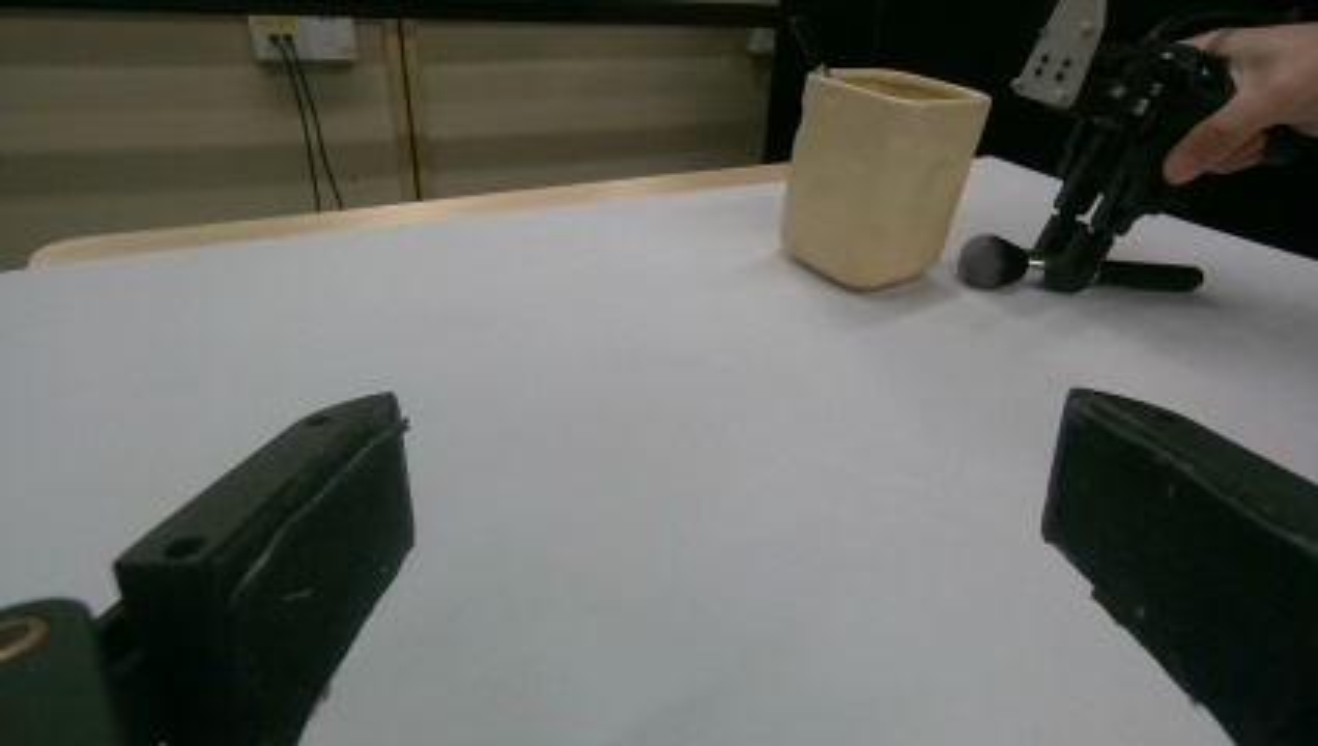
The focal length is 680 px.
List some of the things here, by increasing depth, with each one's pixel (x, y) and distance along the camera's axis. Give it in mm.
1. beige ceramic cup: [881, 160]; 349 mm
2. white power outlet: [321, 38]; 1225 mm

